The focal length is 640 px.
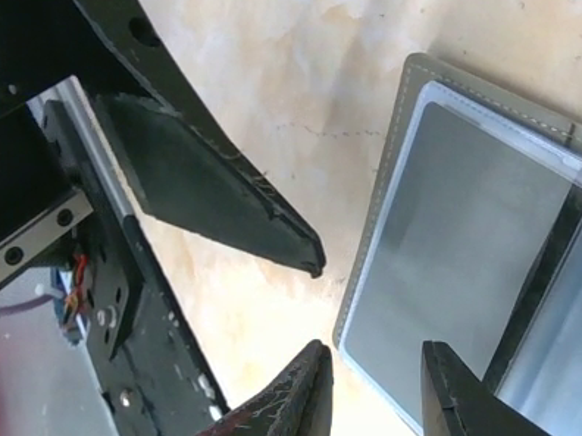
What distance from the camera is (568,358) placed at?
0.142 meters

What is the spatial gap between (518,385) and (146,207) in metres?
0.133

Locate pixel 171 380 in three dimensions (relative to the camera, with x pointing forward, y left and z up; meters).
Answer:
(0.350, 0.063, -0.088)

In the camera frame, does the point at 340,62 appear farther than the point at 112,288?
No

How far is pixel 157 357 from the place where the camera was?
364mm

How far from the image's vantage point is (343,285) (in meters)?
0.226

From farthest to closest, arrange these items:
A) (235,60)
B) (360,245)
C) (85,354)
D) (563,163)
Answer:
1. (85,354)
2. (235,60)
3. (360,245)
4. (563,163)

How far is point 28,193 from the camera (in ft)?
0.712

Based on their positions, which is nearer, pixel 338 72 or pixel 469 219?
pixel 469 219

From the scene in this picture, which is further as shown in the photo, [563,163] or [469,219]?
[469,219]

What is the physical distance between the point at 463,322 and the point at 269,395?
0.269 feet

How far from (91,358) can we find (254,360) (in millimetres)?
204

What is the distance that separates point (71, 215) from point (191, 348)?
13.1cm

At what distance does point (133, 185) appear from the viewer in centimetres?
21.8

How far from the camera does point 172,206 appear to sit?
0.210 m

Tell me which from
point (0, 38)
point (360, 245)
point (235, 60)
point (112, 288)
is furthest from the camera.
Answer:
point (112, 288)

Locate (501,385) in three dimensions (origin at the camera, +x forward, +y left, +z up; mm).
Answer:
(158, -55, -44)

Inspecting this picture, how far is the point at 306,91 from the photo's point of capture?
0.793ft

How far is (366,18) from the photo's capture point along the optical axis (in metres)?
0.212

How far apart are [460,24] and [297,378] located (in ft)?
0.376

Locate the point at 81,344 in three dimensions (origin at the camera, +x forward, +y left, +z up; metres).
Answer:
(0.469, 0.145, -0.090)

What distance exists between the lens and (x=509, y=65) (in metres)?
0.163
